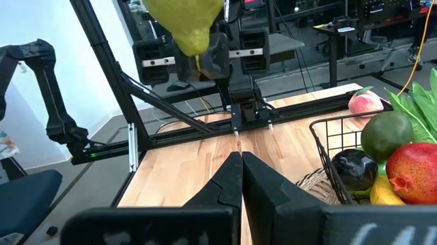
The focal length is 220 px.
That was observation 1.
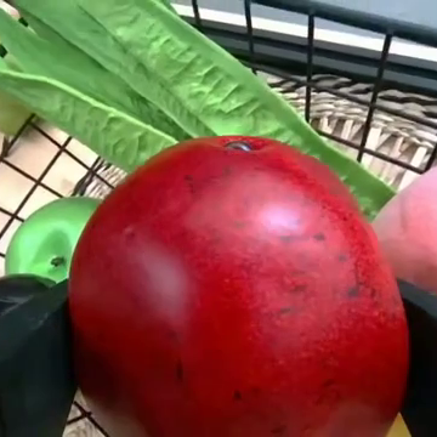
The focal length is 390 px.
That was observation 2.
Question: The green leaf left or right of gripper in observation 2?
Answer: left

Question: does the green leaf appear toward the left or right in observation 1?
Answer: right

